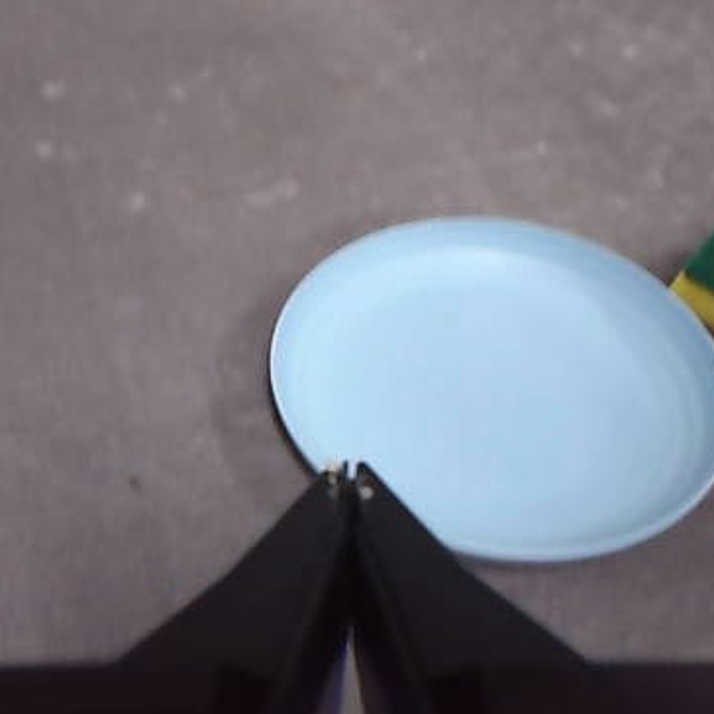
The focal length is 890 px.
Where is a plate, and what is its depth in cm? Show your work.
Pixel: (536, 395)
Opposite edges: (310, 272), (702, 496)
Size in pixels = √((702 - 310)² + (496 - 272)²) = 451 px
Actual size ≈ 20.0 cm
Distance = focal length · actual size / size in pixels = 890 · 20.0 / 451 = 39.5 cm
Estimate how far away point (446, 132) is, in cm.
58.1
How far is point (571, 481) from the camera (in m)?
0.38
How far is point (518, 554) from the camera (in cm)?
33.5
